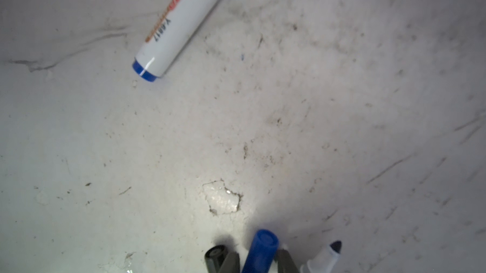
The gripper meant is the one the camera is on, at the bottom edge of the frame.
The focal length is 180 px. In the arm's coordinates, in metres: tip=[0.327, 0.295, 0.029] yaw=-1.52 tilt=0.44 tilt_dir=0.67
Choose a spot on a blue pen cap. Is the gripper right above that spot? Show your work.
Blue pen cap: at (259, 266)
Going straight down, the gripper lands at: (256, 261)
Gap right in the picture ≈ 0.002 m
Gap up in the picture ≈ -0.001 m
Picture right, in the arm's axes = (cos(yaw), sin(yaw)) = (cos(-1.52), sin(-1.52)) = (0.051, -0.999)
Picture up, in the arm's axes = (-sin(yaw), cos(yaw)) = (0.999, 0.051)
Move = gap right × picture right + gap up × picture up = 0.002 × (0.051, -0.999) + (-0.001) × (0.999, 0.051) = (-0.001, -0.002) m
New position = tip + move = (0.327, 0.295) + (-0.001, -0.002) = (0.326, 0.293) m
Distance to move = √((-0.001)² + (-0.002)²) = 0.002 m
Lined up (within 0.02 m)? 0.002 < 0.02, so yes
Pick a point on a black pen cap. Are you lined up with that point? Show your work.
Black pen cap: at (214, 258)
Going straight down, the gripper lands at: (256, 261)
Gap right in the picture ≈ -0.024 m
Gap up in the picture ≈ -0.002 m
Picture right, in the arm's axes = (cos(yaw), sin(yaw)) = (cos(-1.52), sin(-1.52)) = (0.051, -0.999)
Picture up, in the arm's axes = (-sin(yaw), cos(yaw)) = (0.999, 0.051)
Move = gap right × picture right + gap up × picture up = -0.024 × (0.051, -0.999) + (-0.002) × (0.999, 0.051) = (-0.003, 0.024) m
New position = tip + move = (0.327, 0.295) + (-0.003, 0.024) = (0.324, 0.319) m
Distance to move = √((-0.003)² + 0.024²) = 0.024 m
Lined up (within 0.02 m)? 0.024 ≥ 0.02, so no
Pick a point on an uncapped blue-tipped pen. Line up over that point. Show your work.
Uncapped blue-tipped pen: at (322, 266)
Going straight down, the gripper lands at: (256, 261)
Gap right in the picture ≈ 0.034 m
Gap up in the picture ≈ -0.002 m
Picture right, in the arm's axes = (cos(yaw), sin(yaw)) = (cos(-1.52), sin(-1.52)) = (0.051, -0.999)
Picture up, in the arm's axes = (-sin(yaw), cos(yaw)) = (0.999, 0.051)
Move = gap right × picture right + gap up × picture up = 0.034 × (0.051, -0.999) + (-0.002) × (0.999, 0.051) = (0.000, -0.034) m
New position = tip + move = (0.327, 0.295) + (0.000, -0.034) = (0.327, 0.261) m
Distance to move = √(0.000² + (-0.034)²) = 0.034 m
Already lined up (within 0.02 m)? 0.034 ≥ 0.02, so no
